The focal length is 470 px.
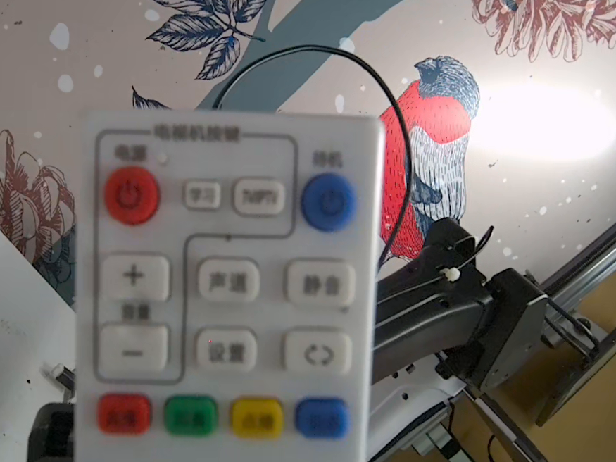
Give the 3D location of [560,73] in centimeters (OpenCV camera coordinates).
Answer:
(36.1, -21.9, 79.5)

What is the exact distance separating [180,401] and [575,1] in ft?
2.855

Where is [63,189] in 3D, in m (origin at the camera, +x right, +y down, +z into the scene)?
(-0.375, -0.060, 0.667)

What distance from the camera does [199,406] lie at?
0.071m

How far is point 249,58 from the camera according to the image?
687 millimetres

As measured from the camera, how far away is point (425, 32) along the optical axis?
0.734m

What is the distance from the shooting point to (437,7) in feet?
2.396

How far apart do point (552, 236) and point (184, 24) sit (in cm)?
66.1

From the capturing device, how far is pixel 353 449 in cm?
7.7

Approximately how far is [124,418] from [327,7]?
0.709 metres

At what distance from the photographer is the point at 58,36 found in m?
0.628

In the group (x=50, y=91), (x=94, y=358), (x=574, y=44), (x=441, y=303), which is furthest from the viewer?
(x=574, y=44)

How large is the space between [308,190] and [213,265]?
0.058ft

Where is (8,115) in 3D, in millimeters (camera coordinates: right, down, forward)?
(-445, -160, 632)

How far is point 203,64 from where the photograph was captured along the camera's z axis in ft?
2.217

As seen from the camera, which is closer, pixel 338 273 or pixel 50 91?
pixel 338 273

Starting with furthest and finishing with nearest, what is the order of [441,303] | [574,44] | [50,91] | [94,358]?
1. [574,44]
2. [50,91]
3. [441,303]
4. [94,358]

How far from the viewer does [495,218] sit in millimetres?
829

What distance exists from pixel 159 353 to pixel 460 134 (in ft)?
2.515

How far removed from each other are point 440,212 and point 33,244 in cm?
64.0

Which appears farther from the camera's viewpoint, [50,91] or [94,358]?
[50,91]

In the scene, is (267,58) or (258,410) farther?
(267,58)

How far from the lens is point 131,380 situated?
6.9 cm
